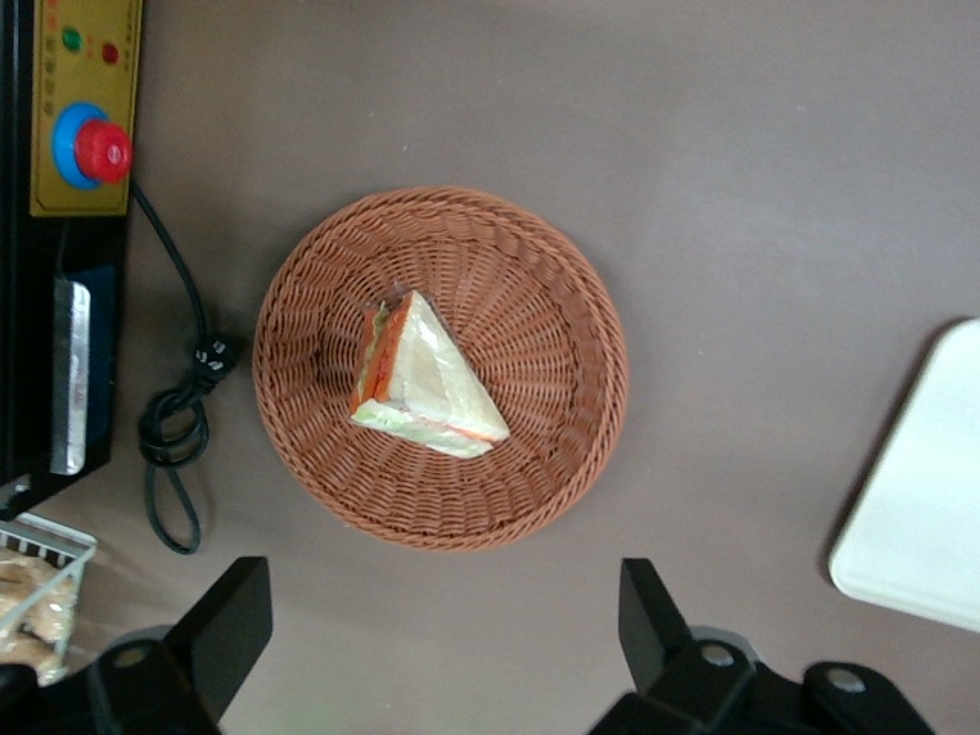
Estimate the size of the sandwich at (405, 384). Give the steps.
Physical size ≈ 12.0 cm
Endpoints: (371, 331), (451, 456)
Size in the image = √((451 - 371)² + (456 - 331)²) = 148 px
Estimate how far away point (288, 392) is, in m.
0.49
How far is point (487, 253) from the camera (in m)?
0.47
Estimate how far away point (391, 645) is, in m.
0.60
